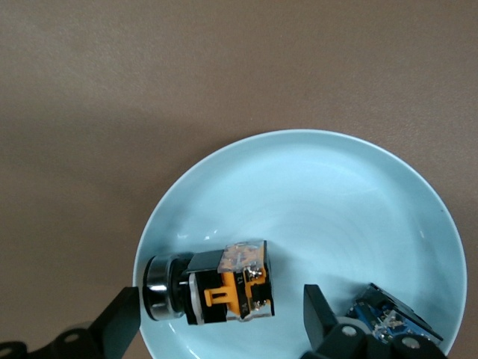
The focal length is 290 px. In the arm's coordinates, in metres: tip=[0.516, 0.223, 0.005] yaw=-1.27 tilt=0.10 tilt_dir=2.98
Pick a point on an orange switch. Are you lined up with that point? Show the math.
Orange switch: at (216, 291)
Going straight down, the gripper lands at: (223, 292)
Gap right in the image ≈ -0.001 m
Gap up in the image ≈ 0.011 m
Image right, in the arm's axes = (cos(yaw), sin(yaw)) = (cos(-1.27), sin(-1.27)) = (0.296, -0.955)
Image up, in the arm's axes = (-sin(yaw), cos(yaw)) = (0.955, 0.296)
Move = gap right × image right + gap up × image up = -0.001 × (0.296, -0.955) + 0.011 × (0.955, 0.296) = (0.010, 0.004) m
New position = tip + move = (0.516, 0.223) + (0.010, 0.004) = (0.526, 0.227) m
Length of the move = √(0.010² + 0.004²) = 0.011 m
Lined up (within 0.02 m)? 0.011 < 0.02, so yes
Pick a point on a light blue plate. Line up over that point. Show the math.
Light blue plate: at (314, 194)
Going straight down, the gripper lands at: (223, 292)
Gap right in the image ≈ 0.053 m
Gap up in the image ≈ 0.053 m
Image right, in the arm's axes = (cos(yaw), sin(yaw)) = (cos(-1.27), sin(-1.27)) = (0.296, -0.955)
Image up, in the arm's axes = (-sin(yaw), cos(yaw)) = (0.955, 0.296)
Move = gap right × image right + gap up × image up = 0.053 × (0.296, -0.955) + 0.053 × (0.955, 0.296) = (0.066, -0.035) m
New position = tip + move = (0.516, 0.223) + (0.066, -0.035) = (0.582, 0.188) m
Length of the move = √(0.066² + (-0.035)²) = 0.075 m
Already lined up (within 0.02 m)? 0.075 ≥ 0.02, so no
